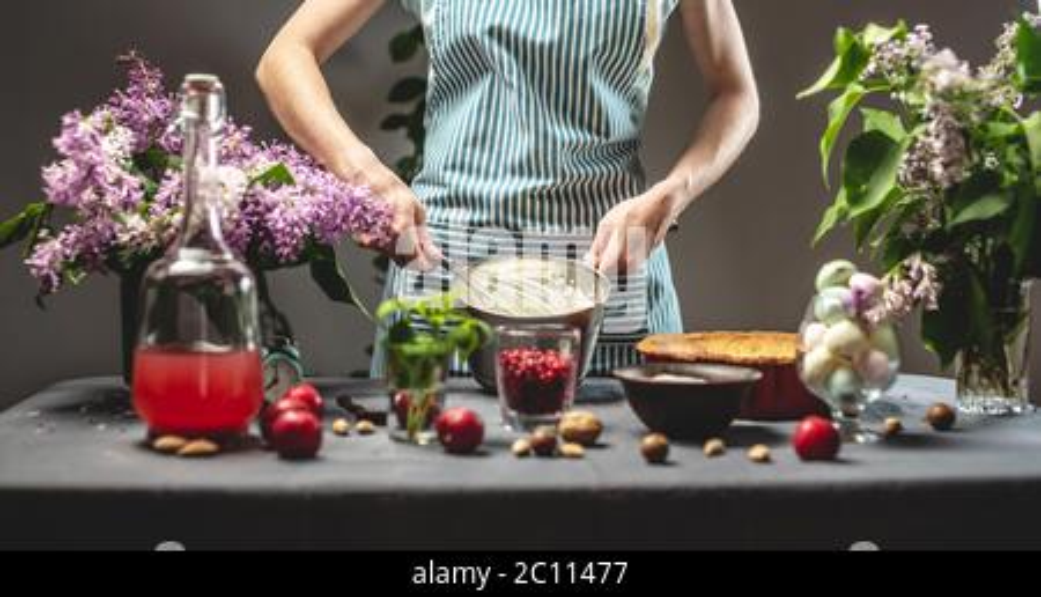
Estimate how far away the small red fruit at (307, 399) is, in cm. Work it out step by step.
Endpoints: (284, 393), (323, 414)
True span ≈ 3.8 cm
Apparent span = √((323 - 284)² + (414 - 393)²) = 44 px
Focal length ≈ 2090 px
Depth = focal length · true span / apparent span = 2090 · 3.8 / 44 = 180.5 cm
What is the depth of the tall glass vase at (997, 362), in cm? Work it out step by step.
Endpoints: (1019, 282), (1017, 414)
True span ≈ 12.5 cm
Apparent span = √((1019 - 1017)² + (414 - 282)²) = 132 px
Depth = focal length · true span / apparent span = 2090 · 12.5 / 132 = 197.9 cm
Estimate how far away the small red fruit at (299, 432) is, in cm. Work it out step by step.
Endpoints: (269, 434), (323, 434)
True span ≈ 4.3 cm
Apparent span = 323 - 269 = 54 px
Depth = focal length · true span / apparent span = 2090 · 4.3 / 54 = 166.4 cm
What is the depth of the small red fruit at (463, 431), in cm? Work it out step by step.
Endpoints: (435, 430), (484, 430)
True span ≈ 4.0 cm
Apparent span = 484 - 435 = 49 px
Depth = focal length · true span / apparent span = 2090 · 4.0 / 49 = 170.6 cm
